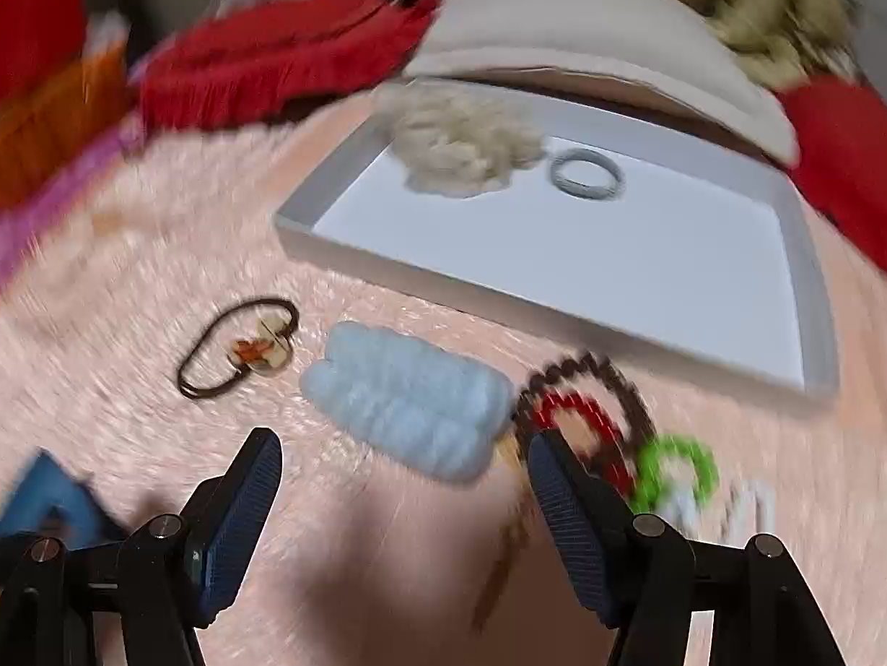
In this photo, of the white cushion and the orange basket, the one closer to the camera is the white cushion.
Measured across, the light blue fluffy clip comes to 4.7 cm.
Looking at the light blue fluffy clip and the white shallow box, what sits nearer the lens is the light blue fluffy clip.
